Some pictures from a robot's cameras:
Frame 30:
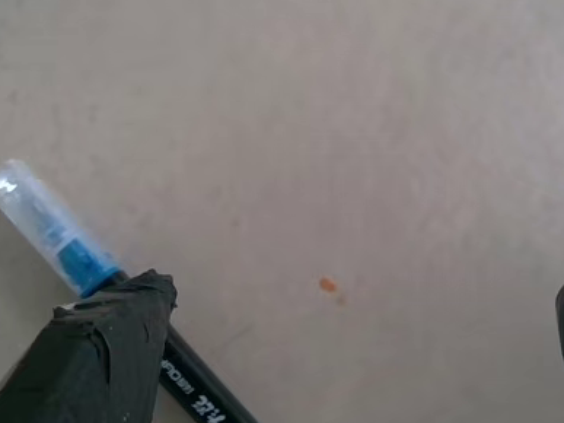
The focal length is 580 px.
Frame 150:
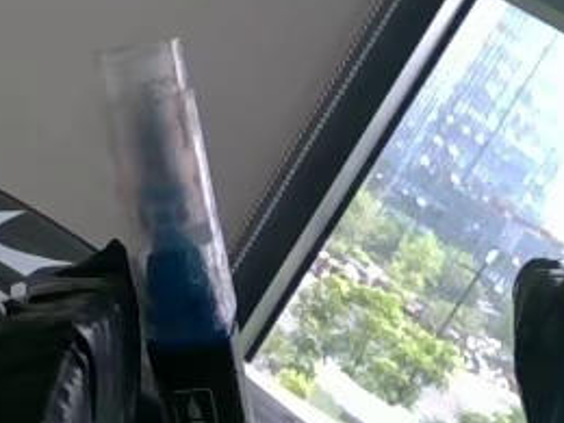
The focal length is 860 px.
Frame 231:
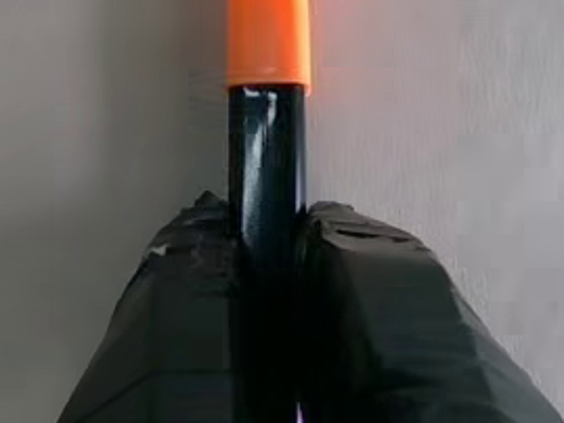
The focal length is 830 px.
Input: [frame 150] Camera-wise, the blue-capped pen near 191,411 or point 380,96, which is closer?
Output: the blue-capped pen near 191,411
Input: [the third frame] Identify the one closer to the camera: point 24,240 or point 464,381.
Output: point 464,381
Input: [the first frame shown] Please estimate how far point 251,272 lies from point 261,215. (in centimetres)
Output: roughly 1.4 centimeters
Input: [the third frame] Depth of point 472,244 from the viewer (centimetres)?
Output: roughly 11.7 centimeters
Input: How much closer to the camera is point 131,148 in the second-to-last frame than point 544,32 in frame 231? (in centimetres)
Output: 3.1 centimeters
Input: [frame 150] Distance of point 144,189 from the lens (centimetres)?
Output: roughly 9.2 centimeters
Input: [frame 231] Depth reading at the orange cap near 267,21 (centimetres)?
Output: roughly 10.1 centimeters
